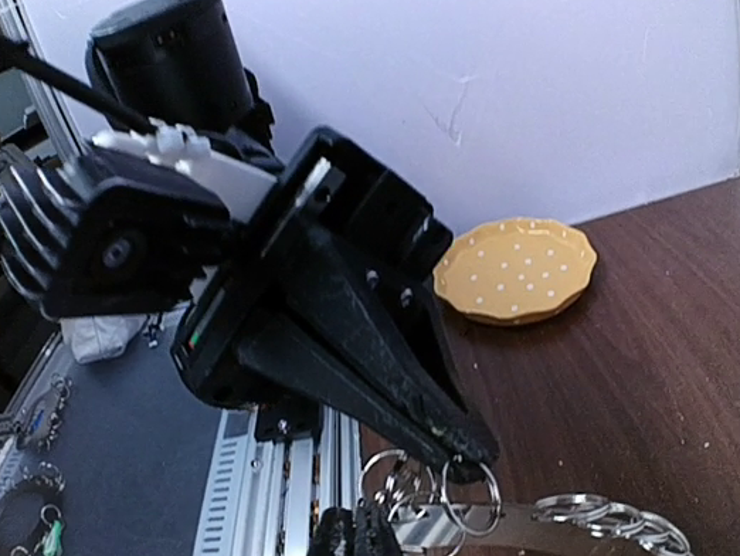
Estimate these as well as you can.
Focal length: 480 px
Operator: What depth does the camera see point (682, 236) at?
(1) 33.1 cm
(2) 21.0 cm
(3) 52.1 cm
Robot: (3) 52.1 cm
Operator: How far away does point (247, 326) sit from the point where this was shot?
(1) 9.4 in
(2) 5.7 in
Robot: (2) 5.7 in
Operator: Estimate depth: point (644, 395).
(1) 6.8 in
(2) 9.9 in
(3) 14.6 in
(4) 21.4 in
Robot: (3) 14.6 in
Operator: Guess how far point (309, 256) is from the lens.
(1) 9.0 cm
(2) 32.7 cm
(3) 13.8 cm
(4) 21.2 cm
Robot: (3) 13.8 cm
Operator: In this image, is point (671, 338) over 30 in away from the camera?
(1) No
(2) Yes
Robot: (1) No
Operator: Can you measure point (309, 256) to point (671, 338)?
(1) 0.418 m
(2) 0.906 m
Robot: (1) 0.418 m
